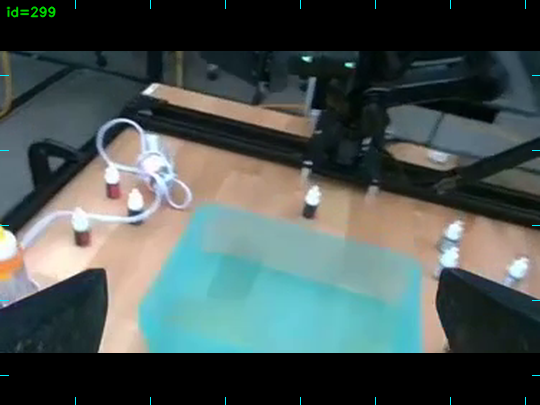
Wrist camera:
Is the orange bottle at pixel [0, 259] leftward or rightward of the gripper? Left.
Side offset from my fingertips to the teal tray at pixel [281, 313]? Right: 4.1 cm.
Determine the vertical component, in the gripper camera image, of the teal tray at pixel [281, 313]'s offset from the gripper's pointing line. Down: 22.4 cm.
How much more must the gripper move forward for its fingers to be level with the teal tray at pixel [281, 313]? 34.8 cm.
